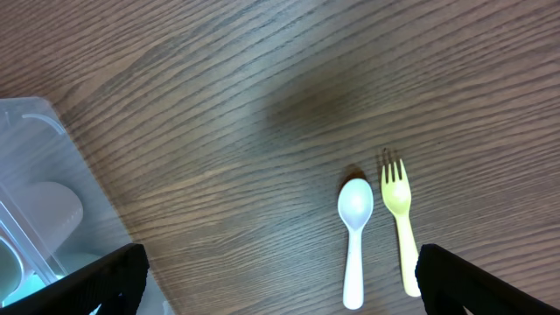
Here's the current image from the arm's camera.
What's the approach-axis offset to the green fork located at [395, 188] from the fingertips?
[A] 245 millimeters
[B] 93 millimeters
[C] 151 millimeters
Answer:
C
Where does the green fork sit laterally compared with the fingertips?
[A] 107 millimeters to the left
[B] 107 millimeters to the right
Answer:
B
Determine if the end effector, advanced 300 millimeters along its pointing direction, would still be short of the white spoon.
[A] No
[B] Yes
Answer:
A
If you want to line up with the white spoon, is it a left or a right move?
[A] left
[B] right
Answer:
B
